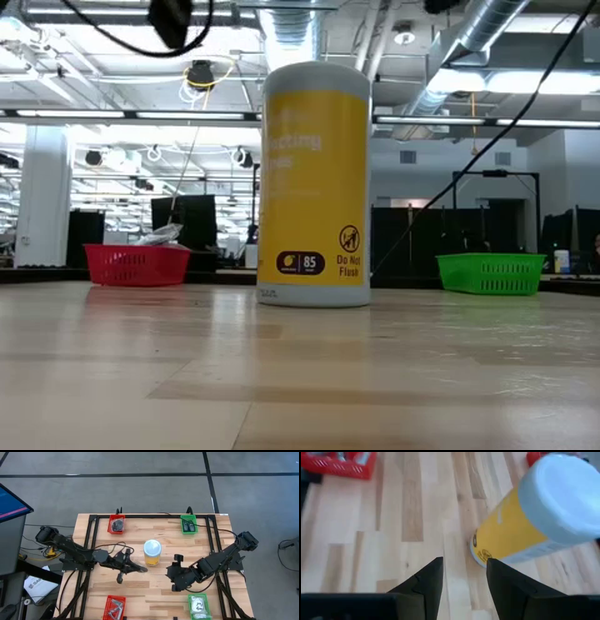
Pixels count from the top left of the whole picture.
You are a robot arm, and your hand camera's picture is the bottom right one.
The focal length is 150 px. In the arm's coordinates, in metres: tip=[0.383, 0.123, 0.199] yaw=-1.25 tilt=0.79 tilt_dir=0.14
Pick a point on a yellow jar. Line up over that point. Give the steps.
Yellow jar: pixel (525, 521)
Spot straight below the gripper: (437, 587)
Gap right in the picture ≈ 0.082 m
Gap up in the picture ≈ 0.058 m
Picture right, in the arm's axes = (cos(yaw), sin(yaw)) = (cos(-1.25), sin(-1.25)) = (0.315, -0.949)
Picture up, in the arm's axes = (-sin(yaw), cos(yaw)) = (0.949, 0.315)
Move = gap right · picture right + gap up · picture up = 0.082 · (0.315, -0.949) + 0.058 · (0.949, 0.315) = (0.081, -0.060) m
New position = tip + move = (0.383, 0.123) + (0.081, -0.060) = (0.464, 0.063) m
Length of the move = √(0.081² + (-0.060)²) = 0.101 m
Lined up already (within 0.02 m)? 0.101 ≥ 0.02, so no
